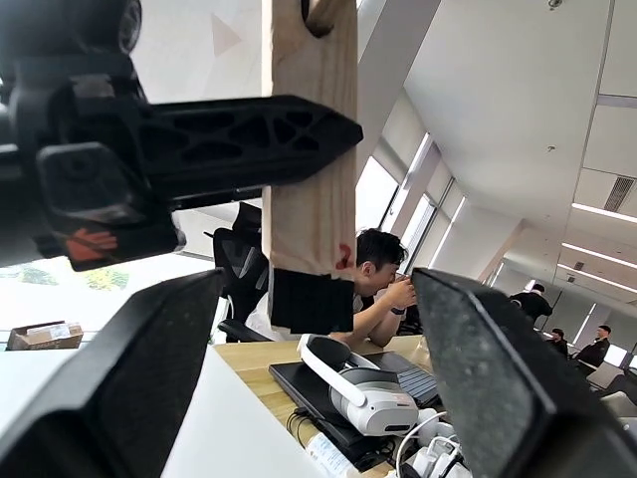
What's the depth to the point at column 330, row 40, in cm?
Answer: 11.6 cm
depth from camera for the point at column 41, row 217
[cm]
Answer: 7.9 cm
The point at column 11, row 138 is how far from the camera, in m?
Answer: 0.075 m
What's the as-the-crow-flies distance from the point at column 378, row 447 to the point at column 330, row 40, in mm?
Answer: 646 mm
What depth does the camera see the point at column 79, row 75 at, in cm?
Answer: 8.2 cm
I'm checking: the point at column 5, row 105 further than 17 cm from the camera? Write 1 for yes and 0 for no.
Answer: 0
